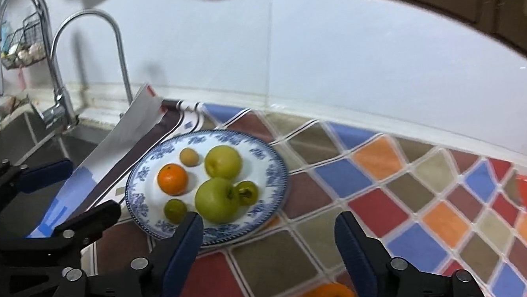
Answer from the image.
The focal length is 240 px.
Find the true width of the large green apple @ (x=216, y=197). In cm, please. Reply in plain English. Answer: My estimate is 4.8cm.
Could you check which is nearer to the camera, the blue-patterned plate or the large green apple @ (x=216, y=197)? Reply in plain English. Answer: The large green apple is in front.
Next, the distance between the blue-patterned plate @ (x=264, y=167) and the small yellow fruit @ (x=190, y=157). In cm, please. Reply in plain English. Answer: Close to 10.7cm.
